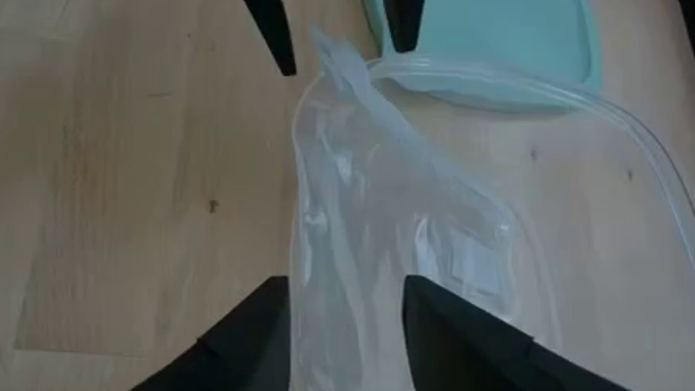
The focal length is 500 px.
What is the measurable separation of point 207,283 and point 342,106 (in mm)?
104

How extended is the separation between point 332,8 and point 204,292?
0.156 metres

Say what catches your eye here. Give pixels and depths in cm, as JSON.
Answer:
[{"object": "light-blue lid", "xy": [500, 5], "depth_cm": 30.3}]

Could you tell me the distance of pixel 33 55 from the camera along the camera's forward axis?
18.3 centimetres

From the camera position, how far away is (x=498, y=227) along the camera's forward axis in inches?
9.95

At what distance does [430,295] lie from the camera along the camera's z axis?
94 mm

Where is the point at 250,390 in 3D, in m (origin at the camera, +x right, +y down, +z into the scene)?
(-0.012, 0.023, 0.059)

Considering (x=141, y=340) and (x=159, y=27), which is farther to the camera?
(x=159, y=27)

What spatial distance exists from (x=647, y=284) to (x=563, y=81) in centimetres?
12.1

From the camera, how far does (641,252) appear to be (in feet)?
0.950

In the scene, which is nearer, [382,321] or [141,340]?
[141,340]

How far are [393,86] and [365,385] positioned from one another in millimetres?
142

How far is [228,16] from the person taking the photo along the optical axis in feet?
0.747

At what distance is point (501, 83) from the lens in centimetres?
28.2

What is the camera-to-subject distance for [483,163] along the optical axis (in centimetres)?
26.2

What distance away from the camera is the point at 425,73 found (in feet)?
0.852

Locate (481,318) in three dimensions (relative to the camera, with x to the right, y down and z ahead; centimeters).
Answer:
(2.1, 2.0, 8.3)

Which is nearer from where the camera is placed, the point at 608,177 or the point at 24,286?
the point at 24,286
